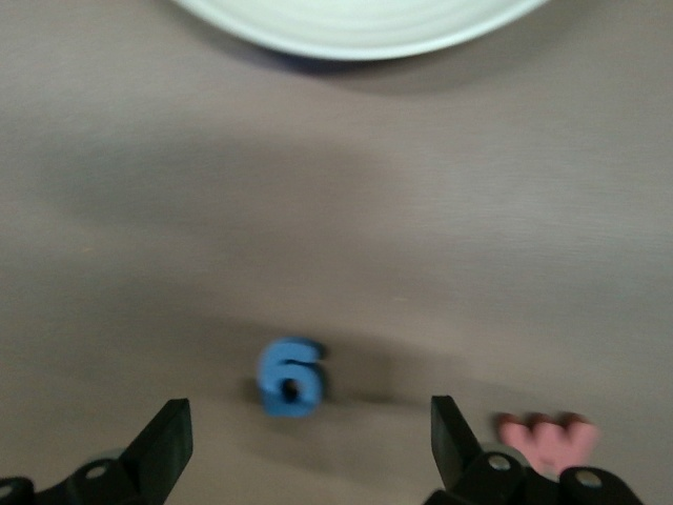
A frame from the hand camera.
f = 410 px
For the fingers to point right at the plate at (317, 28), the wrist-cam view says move up.
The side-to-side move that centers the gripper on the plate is 0.3cm to the right.
